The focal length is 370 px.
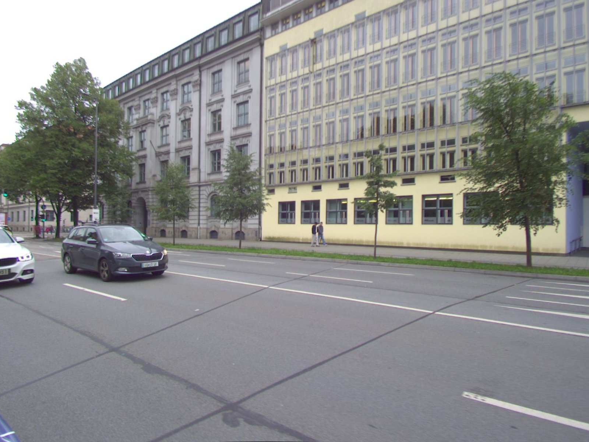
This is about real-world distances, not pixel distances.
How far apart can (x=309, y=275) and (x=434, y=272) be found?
4.45 metres

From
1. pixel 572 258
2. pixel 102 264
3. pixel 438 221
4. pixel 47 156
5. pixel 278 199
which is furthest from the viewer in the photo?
pixel 47 156

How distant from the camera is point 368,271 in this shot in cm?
1195

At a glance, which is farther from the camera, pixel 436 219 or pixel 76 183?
pixel 76 183

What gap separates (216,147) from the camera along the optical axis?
1503 inches

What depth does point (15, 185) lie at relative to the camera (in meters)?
39.2

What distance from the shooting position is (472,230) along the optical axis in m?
23.1

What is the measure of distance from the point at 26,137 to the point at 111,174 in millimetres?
9837

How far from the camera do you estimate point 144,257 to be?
10592 millimetres

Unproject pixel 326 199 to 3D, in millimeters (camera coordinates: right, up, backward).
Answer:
(2506, 1688, -29597)

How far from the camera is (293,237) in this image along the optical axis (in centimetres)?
3138

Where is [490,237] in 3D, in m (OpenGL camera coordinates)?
(11.50, -0.91, -22.51)

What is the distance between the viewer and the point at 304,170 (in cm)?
3098

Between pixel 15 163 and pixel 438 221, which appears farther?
pixel 15 163

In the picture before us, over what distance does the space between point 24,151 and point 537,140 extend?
40.7m

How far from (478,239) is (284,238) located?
15.0m

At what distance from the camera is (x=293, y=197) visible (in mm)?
31561

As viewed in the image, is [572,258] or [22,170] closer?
[572,258]

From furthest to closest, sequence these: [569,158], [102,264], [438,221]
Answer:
[438,221] > [569,158] > [102,264]

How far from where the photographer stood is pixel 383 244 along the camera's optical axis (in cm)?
2650

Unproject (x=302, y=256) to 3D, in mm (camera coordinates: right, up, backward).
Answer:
(367, -1714, -18481)

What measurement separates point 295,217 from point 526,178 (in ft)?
65.1

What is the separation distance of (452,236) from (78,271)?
21.1 metres
